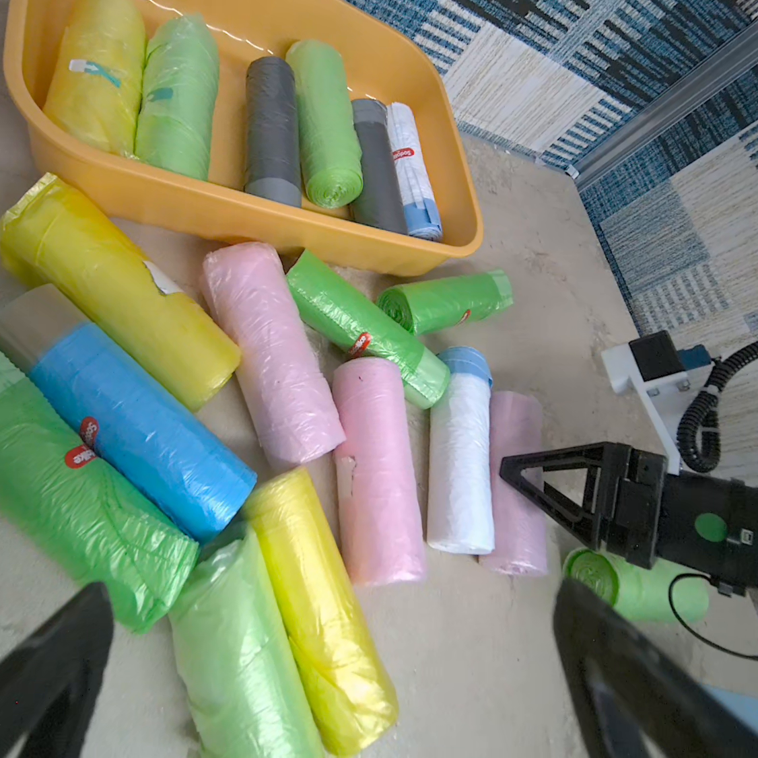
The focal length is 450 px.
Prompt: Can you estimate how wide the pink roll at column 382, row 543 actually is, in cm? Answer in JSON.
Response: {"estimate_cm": 5}

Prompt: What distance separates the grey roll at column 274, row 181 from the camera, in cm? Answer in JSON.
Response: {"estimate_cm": 32}

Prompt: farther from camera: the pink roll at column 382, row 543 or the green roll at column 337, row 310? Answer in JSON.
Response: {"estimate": "green roll"}

